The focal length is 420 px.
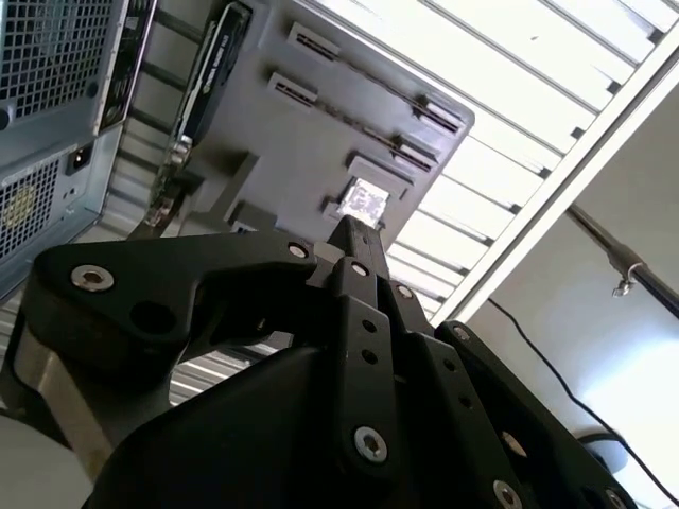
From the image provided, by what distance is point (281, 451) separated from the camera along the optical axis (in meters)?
0.063

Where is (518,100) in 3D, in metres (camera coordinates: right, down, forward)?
(0.144, -0.123, 0.334)

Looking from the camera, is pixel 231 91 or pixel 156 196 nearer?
pixel 156 196

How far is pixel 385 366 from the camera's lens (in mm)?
81

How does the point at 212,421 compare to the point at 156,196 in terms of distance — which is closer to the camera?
the point at 212,421

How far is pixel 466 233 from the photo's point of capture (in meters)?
0.398

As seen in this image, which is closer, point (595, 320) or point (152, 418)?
point (152, 418)

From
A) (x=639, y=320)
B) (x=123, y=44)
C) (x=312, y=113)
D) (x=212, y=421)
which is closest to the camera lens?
(x=212, y=421)

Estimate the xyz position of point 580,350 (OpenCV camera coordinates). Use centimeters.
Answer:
(92.3, 36.9, 158.5)

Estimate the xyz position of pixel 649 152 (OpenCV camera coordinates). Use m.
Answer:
(0.862, -0.281, 1.149)

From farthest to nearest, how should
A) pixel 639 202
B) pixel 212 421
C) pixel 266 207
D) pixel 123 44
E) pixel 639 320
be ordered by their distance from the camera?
pixel 639 320
pixel 639 202
pixel 266 207
pixel 123 44
pixel 212 421

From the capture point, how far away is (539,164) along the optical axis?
36.3 cm

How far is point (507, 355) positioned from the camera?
1592mm

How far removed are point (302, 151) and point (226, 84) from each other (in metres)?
0.081

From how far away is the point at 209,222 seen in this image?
244 millimetres

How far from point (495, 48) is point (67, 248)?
1.090 ft

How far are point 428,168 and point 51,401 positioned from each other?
1.060 ft

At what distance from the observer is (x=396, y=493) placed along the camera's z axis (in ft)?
0.211

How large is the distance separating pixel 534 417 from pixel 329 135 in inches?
11.41

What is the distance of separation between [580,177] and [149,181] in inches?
15.11

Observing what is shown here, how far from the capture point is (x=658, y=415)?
178.0 centimetres

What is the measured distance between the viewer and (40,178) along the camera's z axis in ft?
0.934

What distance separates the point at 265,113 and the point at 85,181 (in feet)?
0.550
